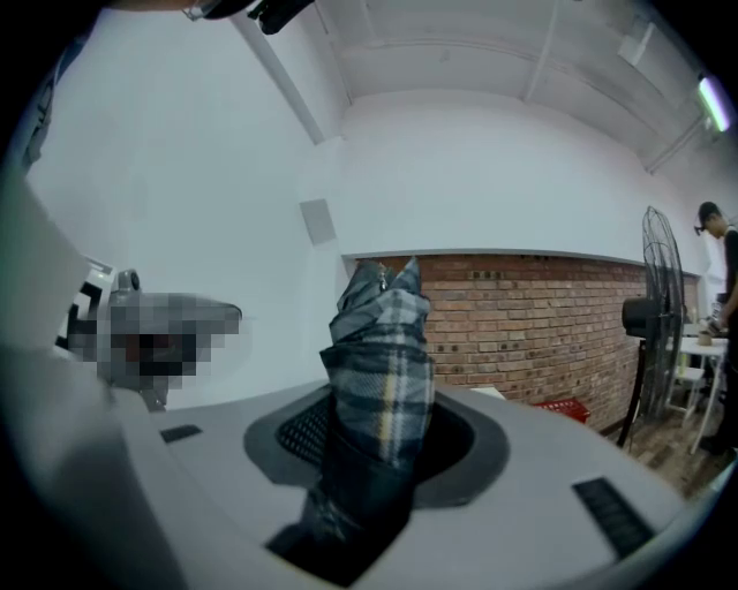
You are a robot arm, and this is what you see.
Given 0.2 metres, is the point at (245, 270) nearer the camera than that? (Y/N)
N.
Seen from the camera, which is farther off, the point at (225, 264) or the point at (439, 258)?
point at (439, 258)
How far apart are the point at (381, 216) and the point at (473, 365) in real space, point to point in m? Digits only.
0.98
